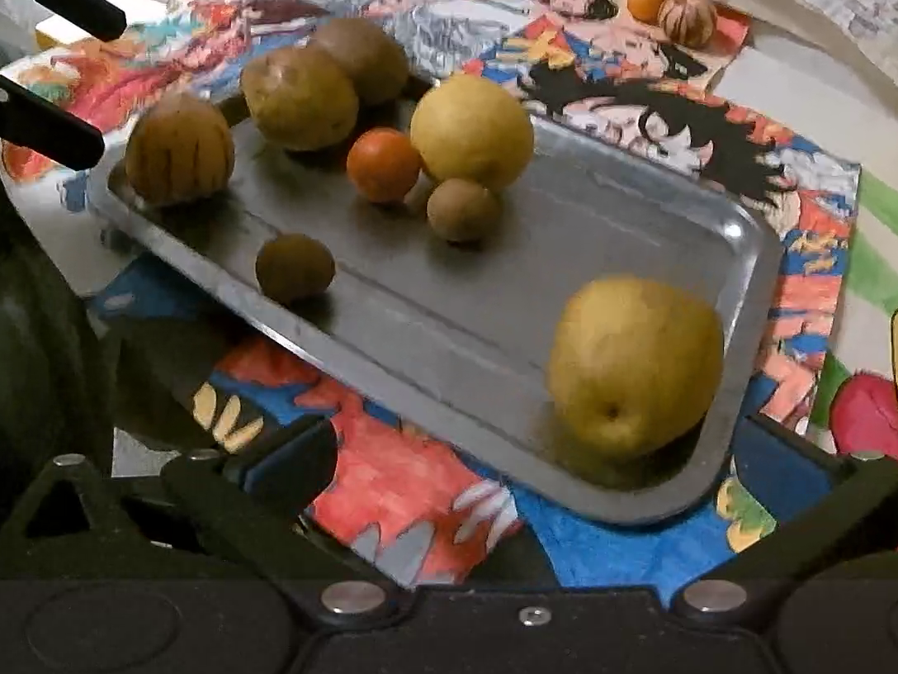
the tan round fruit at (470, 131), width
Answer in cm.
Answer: 6 cm.
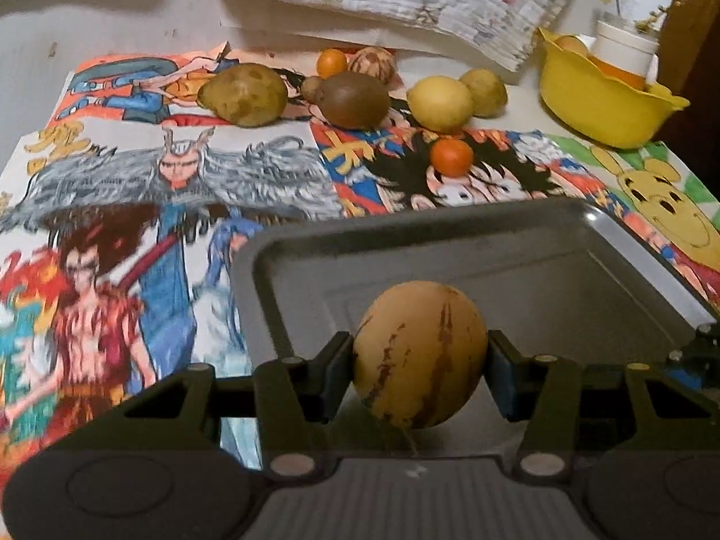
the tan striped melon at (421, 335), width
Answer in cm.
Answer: 4 cm.
